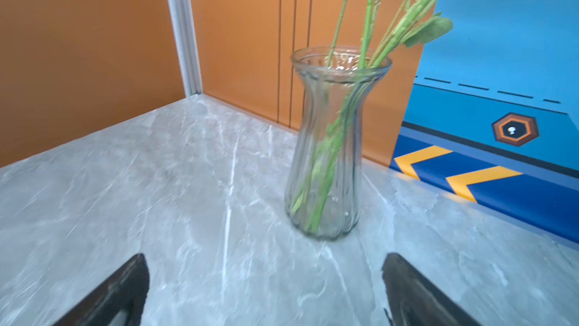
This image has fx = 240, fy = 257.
Query: Should you shift left or right to be lined up with the vase? Format: JSON
Result: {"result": "right"}
Query: Project the fingertip-to-vase vector onto the approach axis: how long is it (cm)? Format: JSON
Result: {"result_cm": 16.0}
